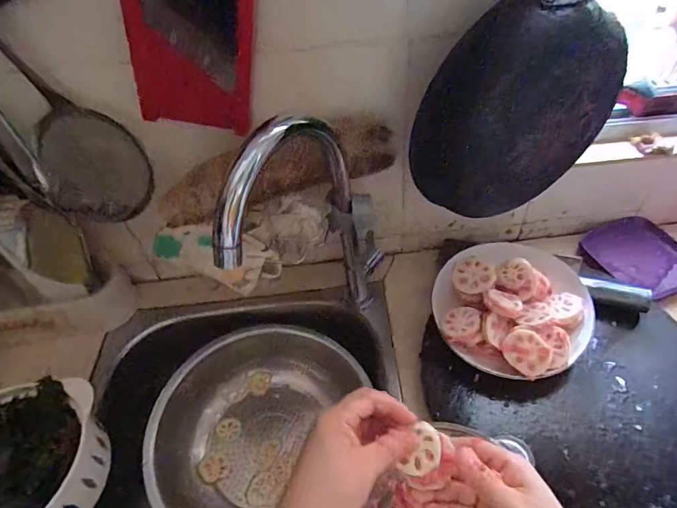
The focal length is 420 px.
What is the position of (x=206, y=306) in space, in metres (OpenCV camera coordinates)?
(-0.201, 0.080, 0.660)

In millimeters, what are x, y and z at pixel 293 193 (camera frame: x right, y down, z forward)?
(-50, -68, 474)

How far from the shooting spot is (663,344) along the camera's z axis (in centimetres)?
49.5

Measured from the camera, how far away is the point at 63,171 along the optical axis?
0.53m

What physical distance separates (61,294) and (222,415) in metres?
0.28

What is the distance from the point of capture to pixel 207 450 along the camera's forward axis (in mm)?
615

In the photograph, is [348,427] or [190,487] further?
[190,487]

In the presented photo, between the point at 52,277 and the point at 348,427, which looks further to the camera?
the point at 52,277

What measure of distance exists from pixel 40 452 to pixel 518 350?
513 millimetres

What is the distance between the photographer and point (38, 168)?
0.50 metres

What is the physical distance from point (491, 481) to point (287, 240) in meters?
0.31

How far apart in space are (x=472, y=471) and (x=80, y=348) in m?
0.58

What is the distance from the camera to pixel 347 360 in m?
0.68

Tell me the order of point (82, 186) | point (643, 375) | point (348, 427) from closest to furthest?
point (348, 427)
point (643, 375)
point (82, 186)

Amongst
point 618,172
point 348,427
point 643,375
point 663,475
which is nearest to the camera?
point 348,427

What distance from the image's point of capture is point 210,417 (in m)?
0.64

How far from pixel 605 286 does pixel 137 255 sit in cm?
65.6

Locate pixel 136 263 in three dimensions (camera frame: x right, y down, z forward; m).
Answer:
(-0.293, 0.014, 0.635)

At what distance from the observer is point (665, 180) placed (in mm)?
635

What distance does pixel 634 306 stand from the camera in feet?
1.68

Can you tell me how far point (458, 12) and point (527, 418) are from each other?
0.46 metres

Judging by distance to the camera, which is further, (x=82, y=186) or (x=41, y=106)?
(x=82, y=186)

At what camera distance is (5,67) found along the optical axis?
0.42m
